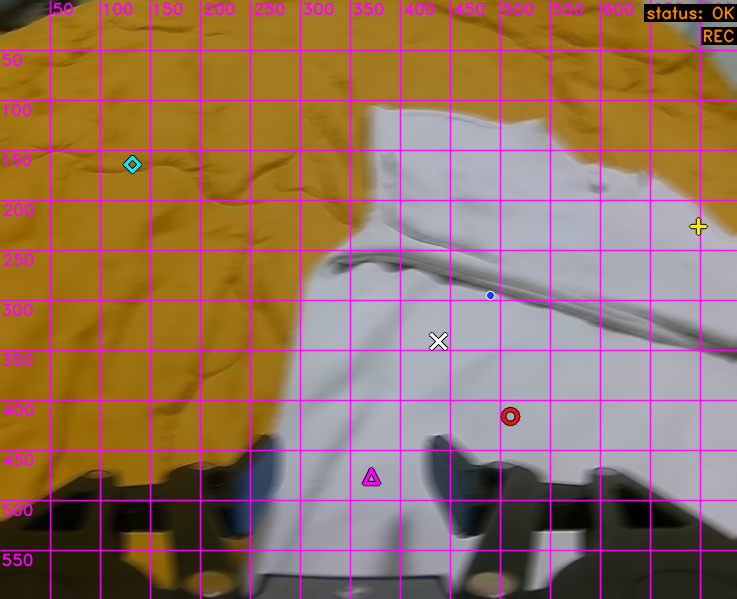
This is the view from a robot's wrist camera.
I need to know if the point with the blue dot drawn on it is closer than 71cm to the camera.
Yes.
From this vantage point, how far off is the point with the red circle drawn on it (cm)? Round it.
24cm.
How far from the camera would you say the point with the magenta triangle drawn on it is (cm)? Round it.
20cm.
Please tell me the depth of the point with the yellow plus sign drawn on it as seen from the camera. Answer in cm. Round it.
46cm.
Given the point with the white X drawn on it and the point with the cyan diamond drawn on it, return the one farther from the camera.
The point with the cyan diamond drawn on it.
